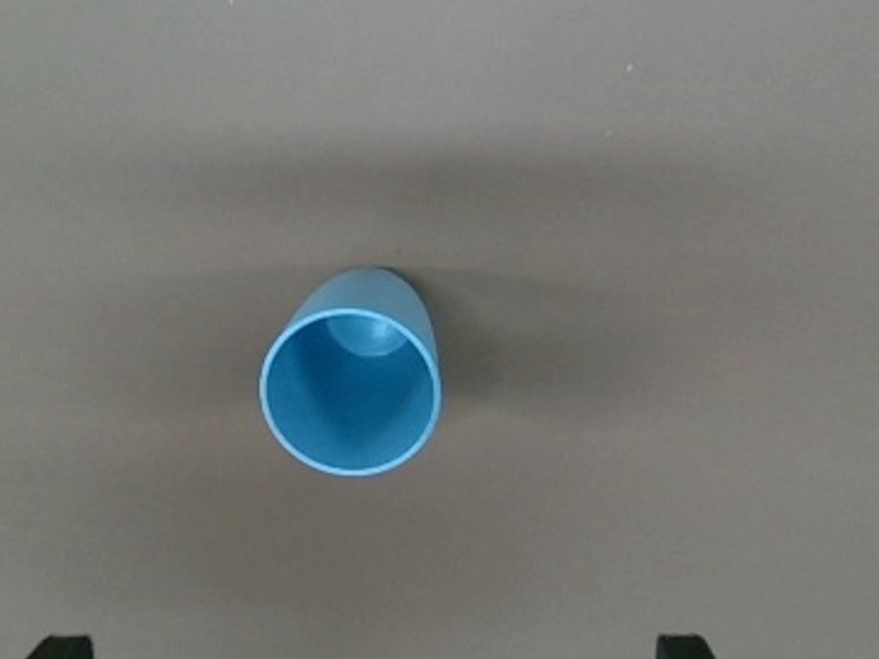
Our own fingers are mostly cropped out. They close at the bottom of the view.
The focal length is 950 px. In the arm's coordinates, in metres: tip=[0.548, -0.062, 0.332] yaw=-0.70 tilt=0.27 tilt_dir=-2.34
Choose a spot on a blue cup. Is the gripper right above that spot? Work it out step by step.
Blue cup: pixel (348, 390)
Where the gripper would land: (427, 190)
Error right in the picture ≈ -0.044 m
Error up in the picture ≈ -0.102 m
Picture right, in the arm's axes = (cos(yaw), sin(yaw)) = (cos(-0.70), sin(-0.70)) = (0.765, -0.644)
Picture up, in the arm's axes = (-sin(yaw), cos(yaw)) = (0.644, 0.765)
Move = error right × picture right + error up × picture up = -0.044 × (0.765, -0.644) + (-0.102) × (0.644, 0.765) = (-0.099, -0.050) m
Goal = tip + move = (0.548, -0.062) + (-0.099, -0.050) = (0.449, -0.112) m
Length of the move = √((-0.099)² + (-0.050)²) = 0.111 m
Lined up (within 0.02 m)? 0.111 ≥ 0.02, so no
